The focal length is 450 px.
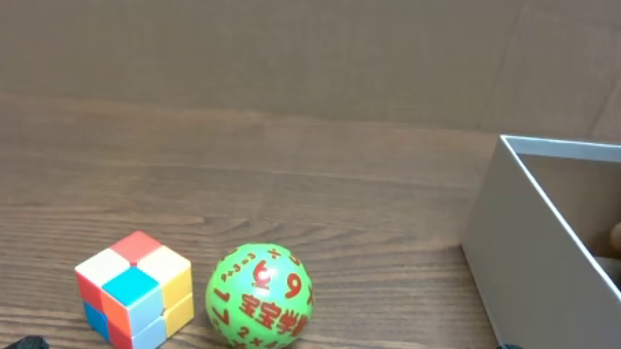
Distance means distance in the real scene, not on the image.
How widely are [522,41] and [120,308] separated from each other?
53.7 cm

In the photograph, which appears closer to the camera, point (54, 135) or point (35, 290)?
point (35, 290)

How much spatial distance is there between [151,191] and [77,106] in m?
0.245

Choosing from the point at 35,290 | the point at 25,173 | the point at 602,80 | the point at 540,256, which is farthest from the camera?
the point at 602,80

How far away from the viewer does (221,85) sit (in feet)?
1.916

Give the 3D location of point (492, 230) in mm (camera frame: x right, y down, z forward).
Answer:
(135, 42, 343)

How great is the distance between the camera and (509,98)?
23.54 inches

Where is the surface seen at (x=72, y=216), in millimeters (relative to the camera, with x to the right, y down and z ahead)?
(-209, 36, 372)

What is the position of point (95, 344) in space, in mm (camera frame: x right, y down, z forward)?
(-135, 106, 263)

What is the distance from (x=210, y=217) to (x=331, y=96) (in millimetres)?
272

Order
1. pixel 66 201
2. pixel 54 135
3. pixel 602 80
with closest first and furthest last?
pixel 66 201
pixel 54 135
pixel 602 80

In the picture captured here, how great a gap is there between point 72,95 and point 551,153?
1.858 ft

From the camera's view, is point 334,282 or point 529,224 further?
point 334,282

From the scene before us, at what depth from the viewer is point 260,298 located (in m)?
0.239

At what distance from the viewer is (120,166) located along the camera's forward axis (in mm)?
452

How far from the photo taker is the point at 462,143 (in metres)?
0.574

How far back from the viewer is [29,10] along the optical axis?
0.533 m

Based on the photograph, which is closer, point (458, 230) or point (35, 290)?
point (35, 290)

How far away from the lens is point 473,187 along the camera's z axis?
0.483 metres

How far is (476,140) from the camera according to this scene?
0.586m

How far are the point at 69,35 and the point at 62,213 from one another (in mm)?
287

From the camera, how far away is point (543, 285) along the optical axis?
0.869 ft

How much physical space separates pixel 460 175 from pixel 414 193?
77 mm
